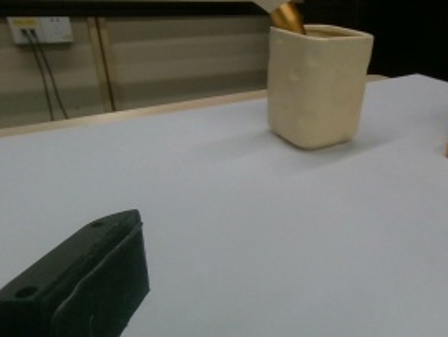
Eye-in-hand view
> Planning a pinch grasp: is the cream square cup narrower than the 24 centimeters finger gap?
Yes.
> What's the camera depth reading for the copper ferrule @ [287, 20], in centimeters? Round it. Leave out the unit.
34
